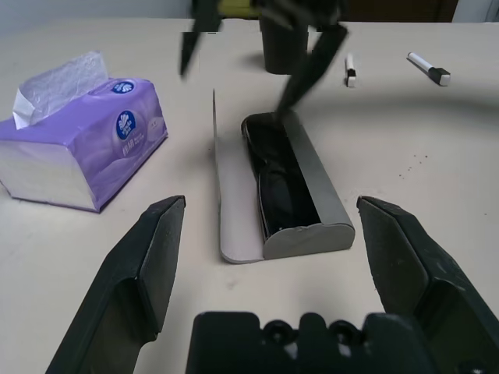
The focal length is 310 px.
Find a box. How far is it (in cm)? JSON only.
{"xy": [72, 160], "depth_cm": 21.0}
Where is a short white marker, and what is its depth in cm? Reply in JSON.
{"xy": [437, 74], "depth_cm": 37.9}
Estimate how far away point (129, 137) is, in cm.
26.0
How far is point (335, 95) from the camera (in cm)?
37.6
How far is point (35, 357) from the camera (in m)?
0.157
